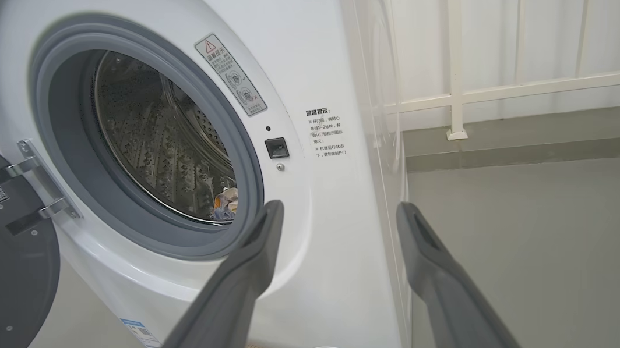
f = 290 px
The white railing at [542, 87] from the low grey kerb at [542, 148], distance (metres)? Around 0.185m.
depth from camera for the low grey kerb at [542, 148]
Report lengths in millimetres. Around 800mm.
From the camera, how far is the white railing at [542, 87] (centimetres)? Around 79.0cm.
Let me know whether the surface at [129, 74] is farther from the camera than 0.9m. No.
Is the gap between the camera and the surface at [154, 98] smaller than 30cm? No.
